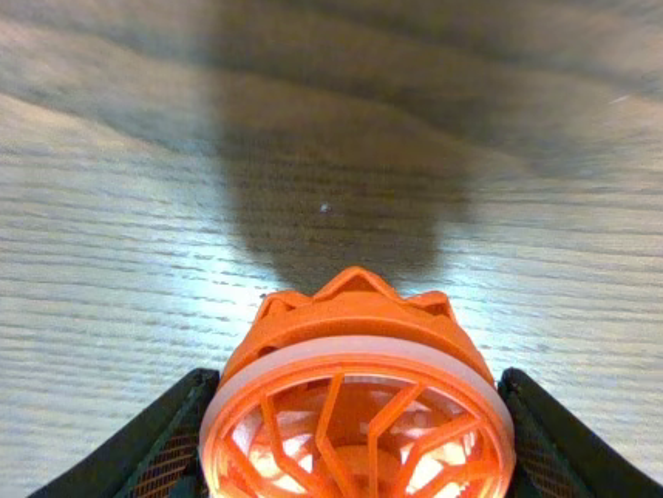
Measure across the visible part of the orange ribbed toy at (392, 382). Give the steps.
True size ~ 4.3 cm
Edge pixels: (221, 382), (493, 382)
Apparent size = 493 - 221 = 272 px
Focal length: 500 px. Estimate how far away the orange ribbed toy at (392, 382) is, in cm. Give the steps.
Depth = focal length * true size / apparent size = 500 * 4.3 / 272 = 7.9 cm
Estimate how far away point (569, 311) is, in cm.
12.9
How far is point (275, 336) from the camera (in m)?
0.08
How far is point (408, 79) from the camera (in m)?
0.11
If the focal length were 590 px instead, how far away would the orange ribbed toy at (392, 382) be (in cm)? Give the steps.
Depth = focal length * true size / apparent size = 590 * 4.3 / 272 = 9.3 cm
